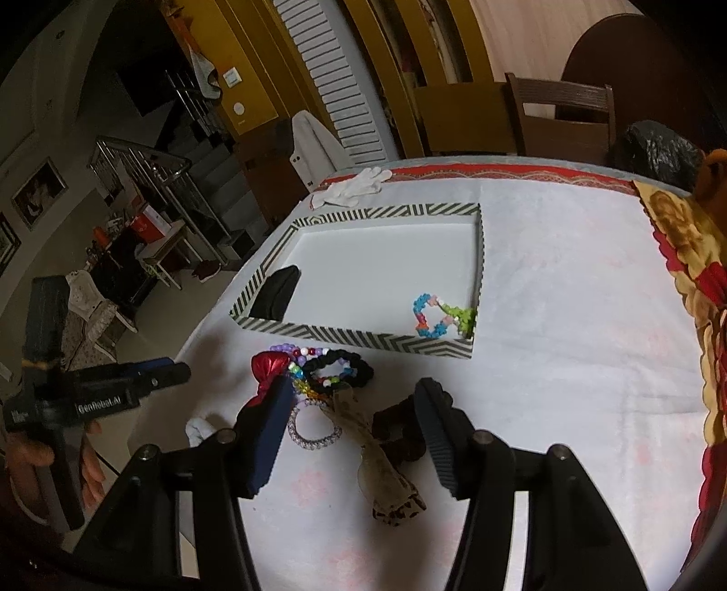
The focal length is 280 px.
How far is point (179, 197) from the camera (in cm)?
193.9
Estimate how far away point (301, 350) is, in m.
0.32
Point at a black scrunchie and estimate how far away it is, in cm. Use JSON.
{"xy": [339, 366], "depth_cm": 30.5}
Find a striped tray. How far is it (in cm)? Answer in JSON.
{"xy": [355, 337], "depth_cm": 28.8}
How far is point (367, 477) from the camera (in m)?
0.20
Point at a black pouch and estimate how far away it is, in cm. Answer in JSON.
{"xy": [275, 293], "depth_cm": 37.7}
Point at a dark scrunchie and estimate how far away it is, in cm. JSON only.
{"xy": [395, 428], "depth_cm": 23.2}
